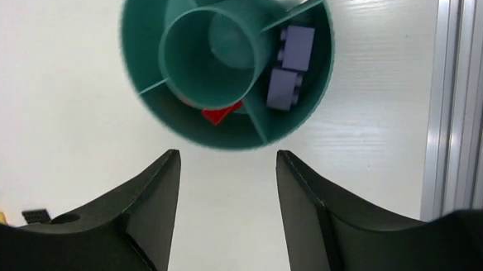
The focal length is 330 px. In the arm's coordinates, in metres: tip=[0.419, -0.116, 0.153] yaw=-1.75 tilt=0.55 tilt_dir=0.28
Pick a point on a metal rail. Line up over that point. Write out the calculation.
Metal rail: pixel (459, 57)
Spot straight below the gripper: (268, 86)
Error right in the picture: about 0.155 m
Error up in the picture: about 0.015 m
Picture right, in the arm's axes = (cos(yaw), sin(yaw)) = (cos(-1.75), sin(-1.75)) = (-0.178, -0.984)
Picture up, in the arm's axes = (-sin(yaw), cos(yaw)) = (0.984, -0.178)
Move = error right * picture right + error up * picture up = 0.155 * (-0.178, -0.984) + 0.015 * (0.984, -0.178) = (-0.013, -0.155) m
Goal = tip + move = (0.419, -0.116) + (-0.013, -0.155) = (0.406, -0.271) m
Distance to move = sqrt((-0.013)^2 + (-0.155)^2) = 0.156 m
Lined up before the move (within 0.02 m)? 0.156 >= 0.02, so no
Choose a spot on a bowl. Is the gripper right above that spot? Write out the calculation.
Bowl: pixel (227, 130)
Spot straight below the gripper: (268, 86)
Error right in the picture: about -0.030 m
Error up in the picture: about -0.037 m
Picture right, in the arm's axes = (cos(yaw), sin(yaw)) = (cos(-1.75), sin(-1.75)) = (-0.178, -0.984)
Picture up, in the arm's axes = (-sin(yaw), cos(yaw)) = (0.984, -0.178)
Move = error right * picture right + error up * picture up = -0.030 * (-0.178, -0.984) + (-0.037) * (0.984, -0.178) = (-0.031, 0.036) m
Goal = tip + move = (0.419, -0.116) + (-0.031, 0.036) = (0.388, -0.080) m
Distance to move = sqrt((-0.031)^2 + 0.036^2) = 0.048 m
Lined up (within 0.02 m)? 0.048 >= 0.02, so no
